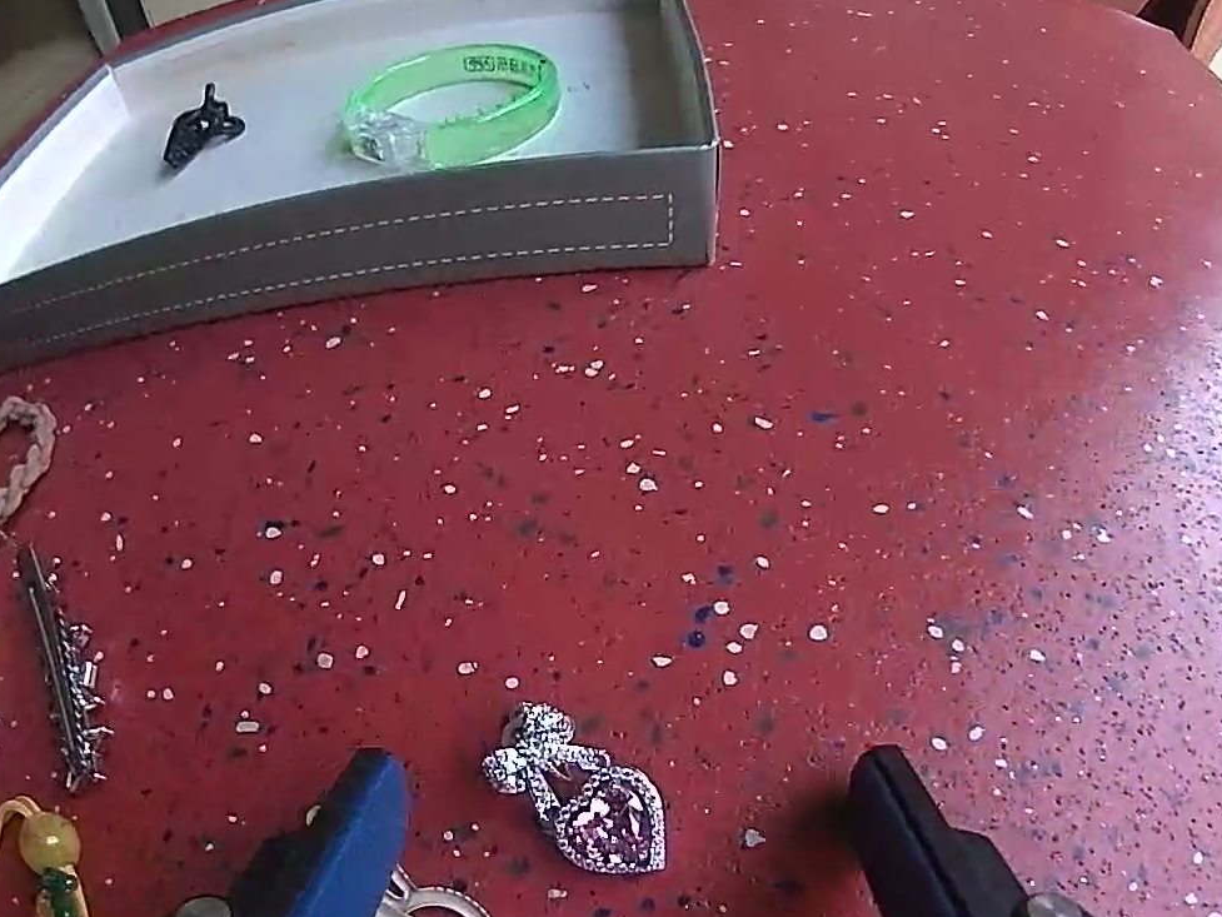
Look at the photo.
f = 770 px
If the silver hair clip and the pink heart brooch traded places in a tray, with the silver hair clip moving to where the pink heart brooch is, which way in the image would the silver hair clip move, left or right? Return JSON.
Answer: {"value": "right"}
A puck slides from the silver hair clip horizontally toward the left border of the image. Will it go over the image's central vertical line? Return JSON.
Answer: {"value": "no"}
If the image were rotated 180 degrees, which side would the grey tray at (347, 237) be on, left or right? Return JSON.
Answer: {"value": "right"}
